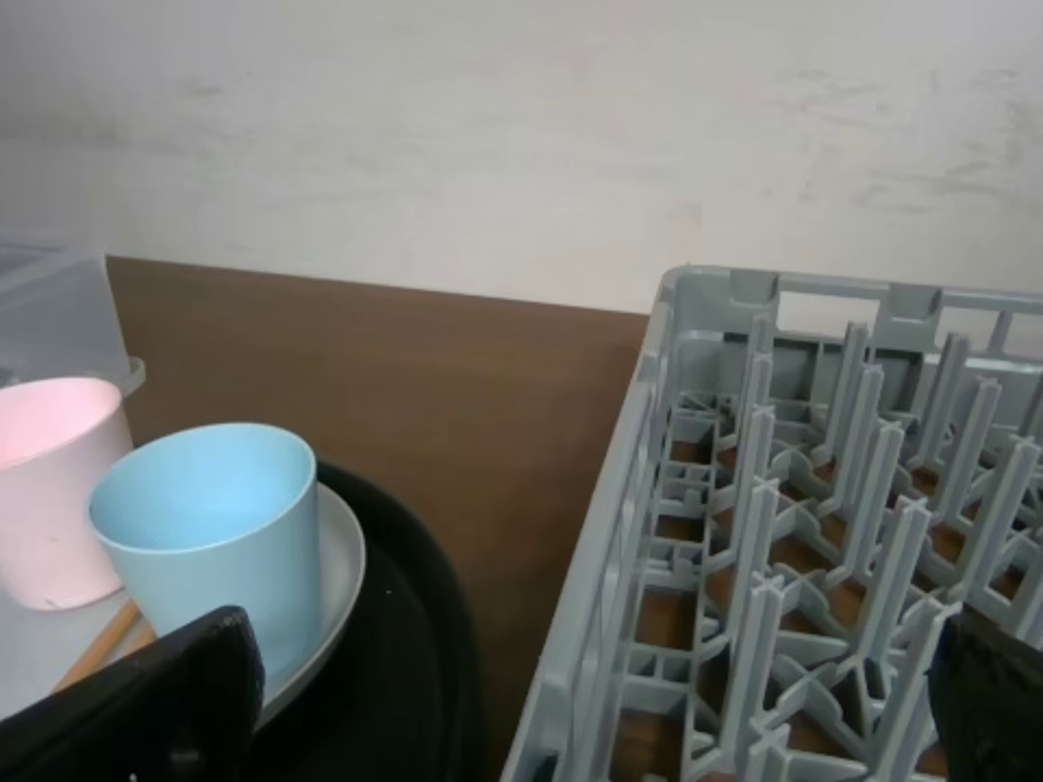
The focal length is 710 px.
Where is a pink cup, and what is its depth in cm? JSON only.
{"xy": [24, 470], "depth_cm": 26.6}
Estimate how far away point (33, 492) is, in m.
0.272
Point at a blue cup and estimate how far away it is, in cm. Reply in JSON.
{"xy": [203, 502], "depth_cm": 28.9}
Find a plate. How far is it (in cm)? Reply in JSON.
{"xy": [340, 528], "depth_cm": 33.9}
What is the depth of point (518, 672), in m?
0.298
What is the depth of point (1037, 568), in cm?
25.4
